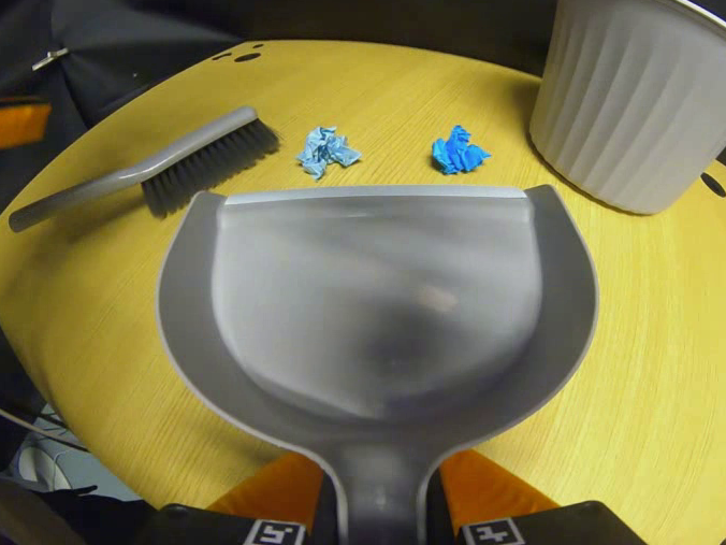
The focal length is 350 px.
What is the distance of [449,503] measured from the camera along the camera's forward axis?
3.15 inches

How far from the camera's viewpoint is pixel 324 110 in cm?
41.4

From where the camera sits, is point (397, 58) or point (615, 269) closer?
point (615, 269)

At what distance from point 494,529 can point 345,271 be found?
0.150 meters

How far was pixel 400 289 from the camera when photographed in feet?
0.578

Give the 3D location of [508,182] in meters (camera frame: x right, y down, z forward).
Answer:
(0.149, -0.107, 0.322)

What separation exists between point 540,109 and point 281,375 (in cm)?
38.8

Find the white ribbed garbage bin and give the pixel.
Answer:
(643,95)

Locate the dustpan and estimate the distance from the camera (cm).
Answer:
[376, 300], 17.5 cm

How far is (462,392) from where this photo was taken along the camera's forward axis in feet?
0.484

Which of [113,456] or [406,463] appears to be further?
[113,456]

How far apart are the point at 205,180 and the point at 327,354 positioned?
10.61 inches

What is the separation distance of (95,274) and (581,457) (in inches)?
18.65

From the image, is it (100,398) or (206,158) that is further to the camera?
(206,158)

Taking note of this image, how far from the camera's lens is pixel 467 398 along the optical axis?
0.145 meters

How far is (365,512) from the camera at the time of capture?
86 millimetres

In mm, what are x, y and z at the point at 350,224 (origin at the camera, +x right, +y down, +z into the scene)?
(-7, -30, 188)

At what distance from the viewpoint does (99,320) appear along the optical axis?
253 millimetres

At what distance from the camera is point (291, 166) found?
1.138ft
